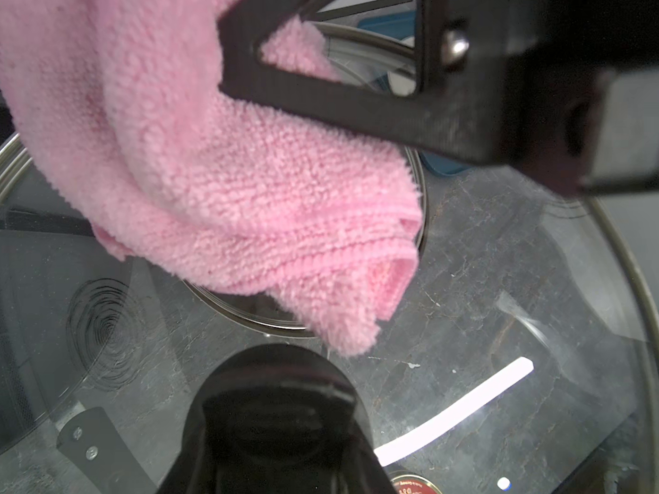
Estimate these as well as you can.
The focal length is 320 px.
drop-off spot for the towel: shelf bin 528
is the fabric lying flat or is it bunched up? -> bunched up and draped
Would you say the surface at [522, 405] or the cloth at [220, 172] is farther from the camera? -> the surface at [522, 405]
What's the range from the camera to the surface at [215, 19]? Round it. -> 8 cm
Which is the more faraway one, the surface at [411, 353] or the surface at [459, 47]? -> the surface at [411, 353]
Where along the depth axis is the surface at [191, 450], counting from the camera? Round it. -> 8 cm
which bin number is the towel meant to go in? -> bin 528
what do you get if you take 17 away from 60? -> 60 minus 17 is 43.
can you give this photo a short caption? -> a pink cloth held above clear glass and a dark countertop.
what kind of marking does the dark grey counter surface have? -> thin, light marble-like veins
